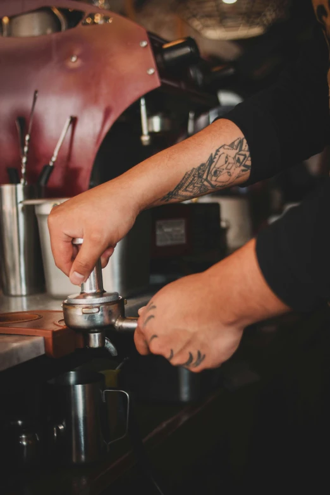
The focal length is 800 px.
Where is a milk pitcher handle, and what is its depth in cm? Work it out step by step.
Position in the image: (127, 415)
Edge pixels: (117, 390), (119, 439)
Apparent size = √((119 - 117)² + (439 - 390)²) = 49 px
Actual size ≈ 5.8 cm
Depth = focal length × actual size / apparent size = 800 × 5.8 / 49 = 94.7 cm
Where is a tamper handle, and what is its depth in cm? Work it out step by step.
Position in the image: (93, 276)
Edge pixels: (80, 238), (97, 293)
Apparent size = √((97 - 80)² + (293 - 238)²) = 58 px
Actual size ≈ 6.0 cm
Depth = focal length × actual size / apparent size = 800 × 6.0 / 58 = 82.8 cm
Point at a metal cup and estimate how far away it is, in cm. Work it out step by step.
Position in the image: (85, 416)
Edge pixels: (84, 370), (87, 462)
Apparent size = √((87 - 84)² + (462 - 370)²) = 92 px
Actual size ≈ 10.5 cm
Depth = focal length × actual size / apparent size = 800 × 10.5 / 92 = 91.3 cm
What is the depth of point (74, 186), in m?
1.154
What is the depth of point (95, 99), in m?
1.135
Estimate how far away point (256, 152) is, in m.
0.996
